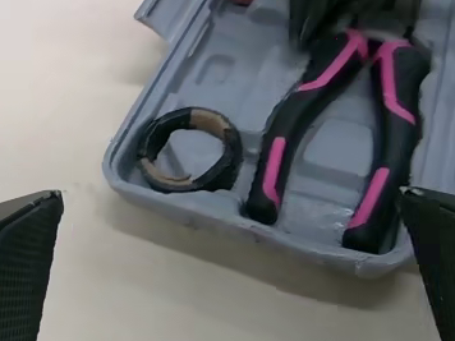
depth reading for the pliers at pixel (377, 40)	22.8 cm
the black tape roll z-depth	22.5 cm
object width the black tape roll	4.5 cm
